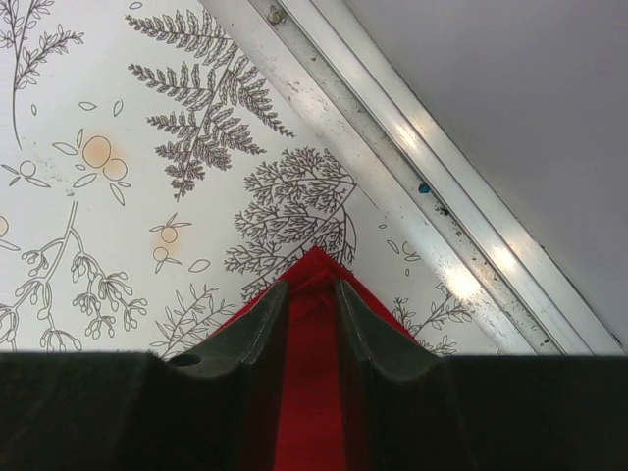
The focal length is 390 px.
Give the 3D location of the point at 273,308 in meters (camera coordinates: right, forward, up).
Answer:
(-0.012, 0.112, -0.020)

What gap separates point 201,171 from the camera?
0.503 ft

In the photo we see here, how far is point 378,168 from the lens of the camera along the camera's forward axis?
0.16m

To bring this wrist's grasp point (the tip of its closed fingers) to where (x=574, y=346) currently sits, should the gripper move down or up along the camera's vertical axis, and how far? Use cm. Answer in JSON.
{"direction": "down", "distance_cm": 2.6}

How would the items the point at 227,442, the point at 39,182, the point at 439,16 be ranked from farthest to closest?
the point at 39,182, the point at 439,16, the point at 227,442

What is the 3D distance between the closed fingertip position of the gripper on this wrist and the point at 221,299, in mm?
39

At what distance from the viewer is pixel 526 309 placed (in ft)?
0.53

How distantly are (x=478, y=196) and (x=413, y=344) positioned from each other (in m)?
0.10

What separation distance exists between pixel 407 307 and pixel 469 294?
0.03 m

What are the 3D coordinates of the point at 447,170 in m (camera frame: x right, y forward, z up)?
(0.055, 0.158, 0.029)

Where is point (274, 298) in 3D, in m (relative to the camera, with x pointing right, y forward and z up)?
(-0.013, 0.122, -0.019)

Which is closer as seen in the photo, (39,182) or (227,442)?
(227,442)

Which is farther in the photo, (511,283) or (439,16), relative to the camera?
(511,283)

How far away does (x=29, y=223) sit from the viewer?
0.16 meters

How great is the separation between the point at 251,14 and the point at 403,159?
0.08 m

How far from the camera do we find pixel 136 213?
156 millimetres

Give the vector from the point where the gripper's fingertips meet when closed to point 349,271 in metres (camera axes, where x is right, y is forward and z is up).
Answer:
(0.016, 0.007, 0.006)

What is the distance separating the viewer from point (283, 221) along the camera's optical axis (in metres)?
0.15

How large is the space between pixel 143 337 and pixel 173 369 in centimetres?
13.8

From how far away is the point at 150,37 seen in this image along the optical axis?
0.15 m

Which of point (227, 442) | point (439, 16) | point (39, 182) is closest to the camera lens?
point (227, 442)

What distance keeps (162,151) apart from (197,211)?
1.08 inches

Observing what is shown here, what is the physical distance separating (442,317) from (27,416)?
5.83 inches

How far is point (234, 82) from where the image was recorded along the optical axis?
0.488 ft

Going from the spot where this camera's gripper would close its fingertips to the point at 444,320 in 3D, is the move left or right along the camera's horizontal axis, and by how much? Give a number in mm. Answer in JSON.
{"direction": "right", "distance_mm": 55}

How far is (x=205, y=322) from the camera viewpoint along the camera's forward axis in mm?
161
